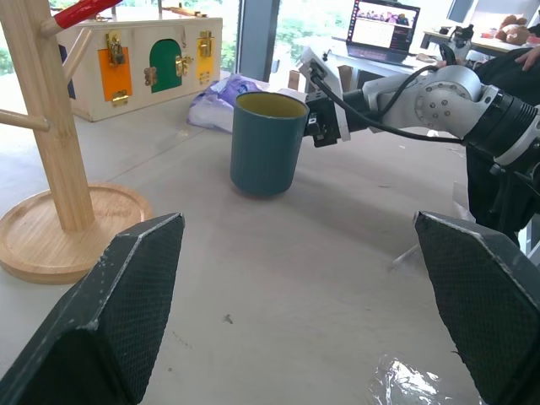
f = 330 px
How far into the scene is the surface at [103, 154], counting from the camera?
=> 40.7cm.
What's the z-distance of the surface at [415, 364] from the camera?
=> 22.8cm.
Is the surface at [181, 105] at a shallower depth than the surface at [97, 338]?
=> No.
